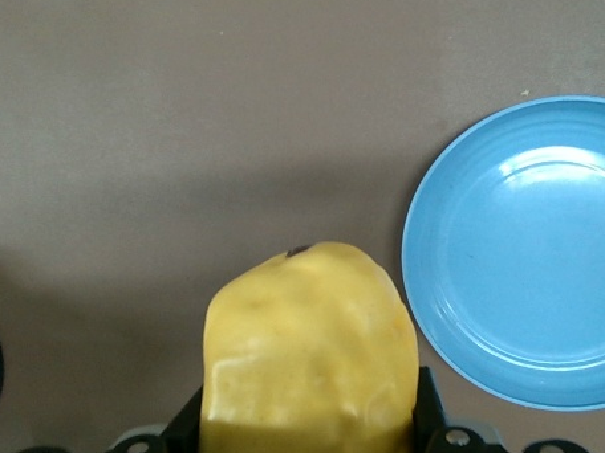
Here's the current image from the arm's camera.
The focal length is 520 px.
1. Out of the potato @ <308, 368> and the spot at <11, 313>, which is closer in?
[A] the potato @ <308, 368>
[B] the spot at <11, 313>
[A] the potato @ <308, 368>
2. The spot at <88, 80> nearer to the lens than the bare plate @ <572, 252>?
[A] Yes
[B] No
[B] No
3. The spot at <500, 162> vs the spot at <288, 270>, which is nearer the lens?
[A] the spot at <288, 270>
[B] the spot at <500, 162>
[A] the spot at <288, 270>
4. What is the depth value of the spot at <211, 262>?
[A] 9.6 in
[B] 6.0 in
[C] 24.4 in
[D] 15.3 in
[D] 15.3 in
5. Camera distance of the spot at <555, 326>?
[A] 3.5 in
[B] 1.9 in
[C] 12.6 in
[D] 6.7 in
[C] 12.6 in
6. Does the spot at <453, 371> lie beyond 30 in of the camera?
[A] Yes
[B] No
[B] No
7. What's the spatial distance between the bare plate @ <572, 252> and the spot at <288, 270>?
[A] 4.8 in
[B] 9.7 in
[B] 9.7 in
